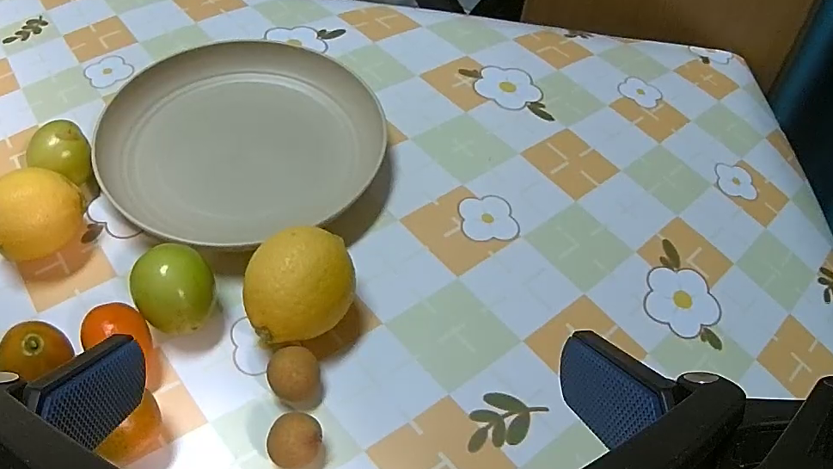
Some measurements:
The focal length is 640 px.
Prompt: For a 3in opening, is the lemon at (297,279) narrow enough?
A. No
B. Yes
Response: B

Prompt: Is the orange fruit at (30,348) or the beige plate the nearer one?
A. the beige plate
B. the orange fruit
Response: B

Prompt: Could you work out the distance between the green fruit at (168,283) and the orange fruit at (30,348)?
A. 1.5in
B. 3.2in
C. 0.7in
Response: B

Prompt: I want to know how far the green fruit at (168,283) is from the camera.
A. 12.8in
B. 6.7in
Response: A

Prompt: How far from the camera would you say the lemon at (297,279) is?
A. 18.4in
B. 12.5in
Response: B

